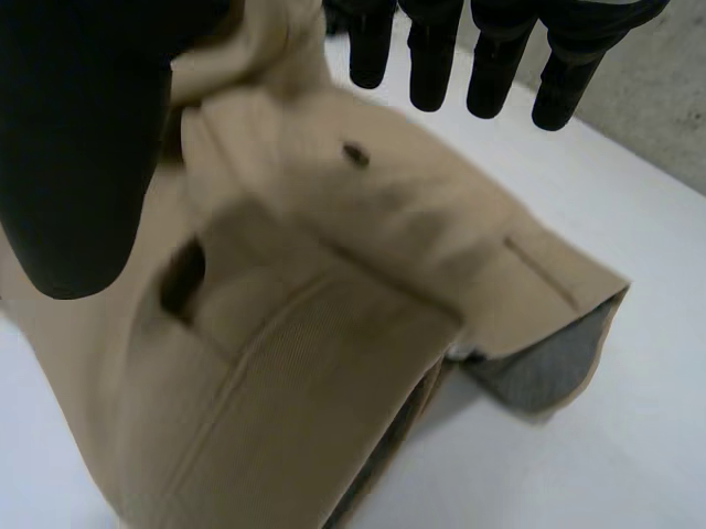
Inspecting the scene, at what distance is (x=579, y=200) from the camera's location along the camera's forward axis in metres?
0.439

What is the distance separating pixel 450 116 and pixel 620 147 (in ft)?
1.074

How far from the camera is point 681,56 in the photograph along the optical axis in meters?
0.568

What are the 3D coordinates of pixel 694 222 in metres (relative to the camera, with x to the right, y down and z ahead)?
(0.409, -0.046, 0.510)

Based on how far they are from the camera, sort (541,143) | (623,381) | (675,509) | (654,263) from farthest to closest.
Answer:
(541,143)
(654,263)
(623,381)
(675,509)

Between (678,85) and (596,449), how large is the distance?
579mm

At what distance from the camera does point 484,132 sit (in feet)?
1.590

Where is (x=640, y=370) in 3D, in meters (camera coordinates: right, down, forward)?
(0.189, 0.072, 0.280)

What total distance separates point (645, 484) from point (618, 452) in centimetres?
1.7

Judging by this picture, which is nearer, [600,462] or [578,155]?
[600,462]

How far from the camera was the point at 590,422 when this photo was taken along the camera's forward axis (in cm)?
23.7

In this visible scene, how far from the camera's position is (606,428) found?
9.34 inches

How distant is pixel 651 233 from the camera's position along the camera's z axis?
441 millimetres

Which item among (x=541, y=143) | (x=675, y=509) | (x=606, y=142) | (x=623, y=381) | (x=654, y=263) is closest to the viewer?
(x=675, y=509)

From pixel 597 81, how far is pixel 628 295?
446 millimetres

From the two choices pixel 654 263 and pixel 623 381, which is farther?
pixel 654 263

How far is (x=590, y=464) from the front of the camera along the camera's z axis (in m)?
0.218

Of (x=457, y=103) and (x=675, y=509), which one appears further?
(x=457, y=103)

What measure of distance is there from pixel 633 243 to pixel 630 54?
35.3 centimetres

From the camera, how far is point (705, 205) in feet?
1.875

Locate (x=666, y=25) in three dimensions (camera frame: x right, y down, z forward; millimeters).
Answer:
(417, -309, 566)

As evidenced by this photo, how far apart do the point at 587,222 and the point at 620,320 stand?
0.128m

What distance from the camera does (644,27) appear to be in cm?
58.1
